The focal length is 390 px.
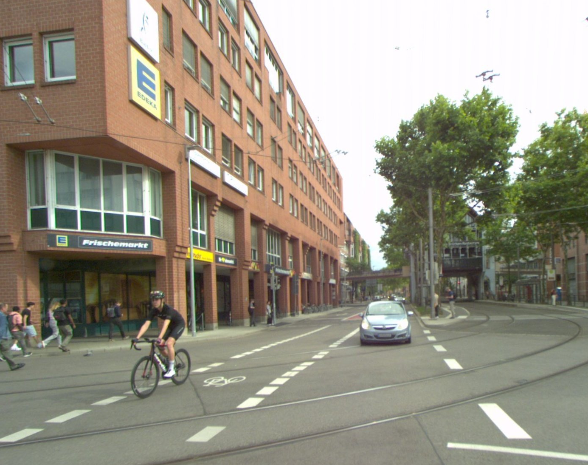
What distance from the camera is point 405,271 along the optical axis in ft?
225

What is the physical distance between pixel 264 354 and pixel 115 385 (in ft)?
15.1

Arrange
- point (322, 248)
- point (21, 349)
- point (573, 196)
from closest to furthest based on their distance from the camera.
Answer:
point (21, 349) → point (573, 196) → point (322, 248)

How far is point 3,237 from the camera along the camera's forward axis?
15.7m

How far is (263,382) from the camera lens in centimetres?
767

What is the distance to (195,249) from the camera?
20.6m

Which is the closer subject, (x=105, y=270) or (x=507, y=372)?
(x=507, y=372)

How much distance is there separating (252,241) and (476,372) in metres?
20.3

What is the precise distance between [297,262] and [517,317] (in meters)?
21.0

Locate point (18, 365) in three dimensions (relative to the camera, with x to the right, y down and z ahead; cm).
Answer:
(-811, 409, 1255)

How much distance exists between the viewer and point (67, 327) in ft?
45.8

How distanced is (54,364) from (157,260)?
21.6ft

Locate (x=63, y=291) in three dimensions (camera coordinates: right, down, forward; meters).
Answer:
(-10.17, 2.84, 19.12)

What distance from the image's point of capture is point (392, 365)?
8.63m

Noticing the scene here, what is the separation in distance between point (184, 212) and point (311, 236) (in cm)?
2494

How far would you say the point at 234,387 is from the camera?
24.2 ft

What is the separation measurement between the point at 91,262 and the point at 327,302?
3578 centimetres

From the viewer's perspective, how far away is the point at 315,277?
4508 centimetres

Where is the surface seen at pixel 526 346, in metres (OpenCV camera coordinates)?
(7.23, 3.44, 10.63)

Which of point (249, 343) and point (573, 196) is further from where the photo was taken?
point (573, 196)

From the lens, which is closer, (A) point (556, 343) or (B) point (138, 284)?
(A) point (556, 343)

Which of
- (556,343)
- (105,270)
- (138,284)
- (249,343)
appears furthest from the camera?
(138,284)

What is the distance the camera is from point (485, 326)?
57.6ft
